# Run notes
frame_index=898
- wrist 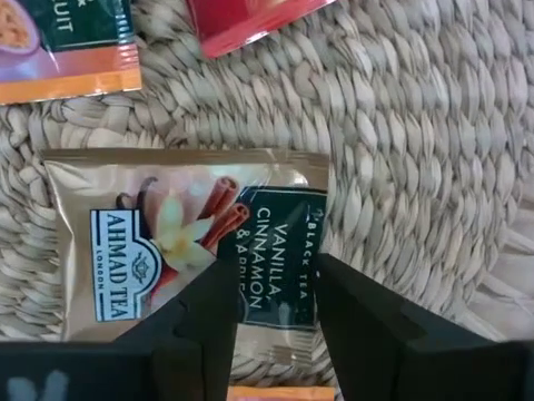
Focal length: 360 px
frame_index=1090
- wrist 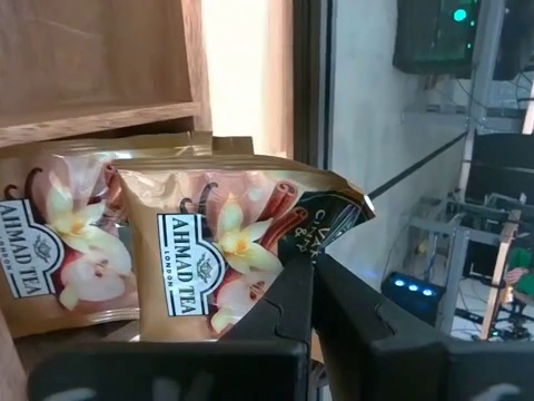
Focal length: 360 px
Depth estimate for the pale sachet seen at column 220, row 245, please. 0.110 m
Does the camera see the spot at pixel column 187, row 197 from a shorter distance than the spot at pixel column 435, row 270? Yes
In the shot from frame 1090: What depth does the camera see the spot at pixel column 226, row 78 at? 0.189 m
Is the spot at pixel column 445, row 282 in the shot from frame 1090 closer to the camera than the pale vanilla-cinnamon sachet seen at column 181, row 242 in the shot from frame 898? No
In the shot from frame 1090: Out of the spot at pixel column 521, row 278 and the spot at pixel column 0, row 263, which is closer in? The spot at pixel column 0, row 263
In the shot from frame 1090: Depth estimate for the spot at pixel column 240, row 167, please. 0.107 m
